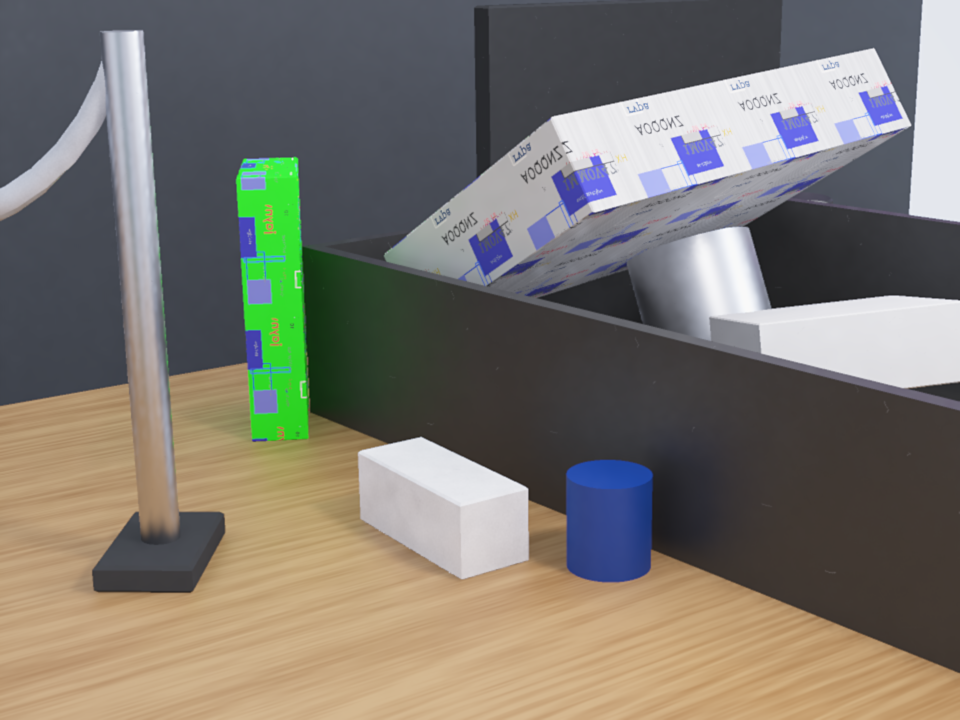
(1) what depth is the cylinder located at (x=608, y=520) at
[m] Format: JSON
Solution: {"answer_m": 0.737}
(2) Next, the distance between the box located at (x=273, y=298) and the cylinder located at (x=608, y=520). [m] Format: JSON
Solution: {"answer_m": 0.316}
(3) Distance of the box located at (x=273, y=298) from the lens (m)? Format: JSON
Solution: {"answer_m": 0.950}
